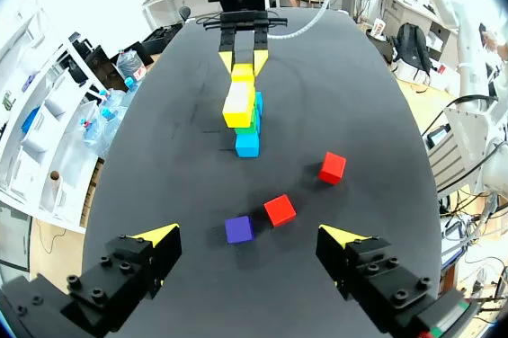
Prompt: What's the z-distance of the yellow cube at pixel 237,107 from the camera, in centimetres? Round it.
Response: around 23 cm

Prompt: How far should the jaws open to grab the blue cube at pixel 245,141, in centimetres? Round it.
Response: around 3 cm

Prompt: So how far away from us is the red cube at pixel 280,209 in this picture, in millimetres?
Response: around 225 mm

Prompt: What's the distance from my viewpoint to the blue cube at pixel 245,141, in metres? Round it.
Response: around 0.27 m

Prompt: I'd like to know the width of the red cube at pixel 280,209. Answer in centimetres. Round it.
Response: around 3 cm

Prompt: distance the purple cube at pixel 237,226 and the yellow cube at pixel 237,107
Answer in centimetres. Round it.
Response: around 15 cm

